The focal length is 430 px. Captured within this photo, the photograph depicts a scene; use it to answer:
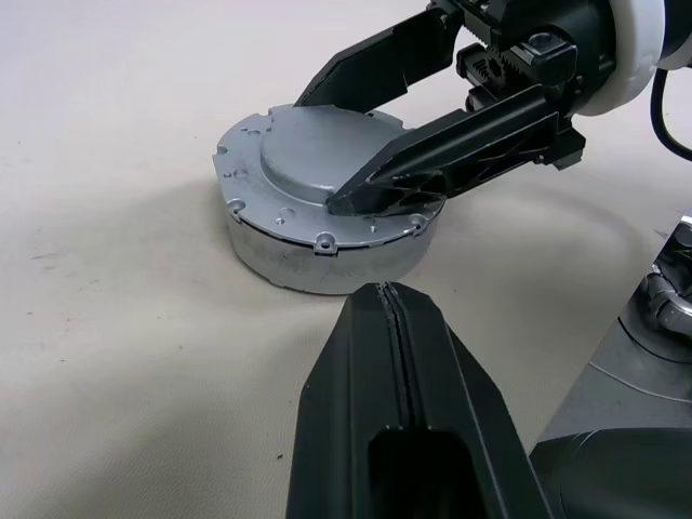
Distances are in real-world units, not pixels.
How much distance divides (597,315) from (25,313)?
0.204m

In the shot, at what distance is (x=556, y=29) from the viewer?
0.120 metres

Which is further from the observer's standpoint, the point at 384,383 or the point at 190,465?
the point at 190,465

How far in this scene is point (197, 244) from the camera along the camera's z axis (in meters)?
0.166

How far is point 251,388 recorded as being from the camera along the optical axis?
0.128 m

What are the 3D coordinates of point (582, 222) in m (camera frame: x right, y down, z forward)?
(0.115, -0.019, 0.207)

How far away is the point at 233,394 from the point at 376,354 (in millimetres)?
75

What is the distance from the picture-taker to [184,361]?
132 millimetres

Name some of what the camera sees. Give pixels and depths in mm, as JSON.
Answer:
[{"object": "motor housing", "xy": [315, 266], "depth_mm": 142}]

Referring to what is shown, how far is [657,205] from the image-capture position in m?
0.223

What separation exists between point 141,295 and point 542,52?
0.483 ft

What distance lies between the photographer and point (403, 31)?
163 millimetres

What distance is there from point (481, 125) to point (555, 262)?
9.0cm

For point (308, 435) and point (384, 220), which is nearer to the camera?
point (308, 435)

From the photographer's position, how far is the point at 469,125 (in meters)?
0.122

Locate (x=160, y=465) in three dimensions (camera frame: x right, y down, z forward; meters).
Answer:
(-0.048, 0.053, 0.108)

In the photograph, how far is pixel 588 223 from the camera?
0.207m

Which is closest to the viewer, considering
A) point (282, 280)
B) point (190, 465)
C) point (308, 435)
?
point (308, 435)
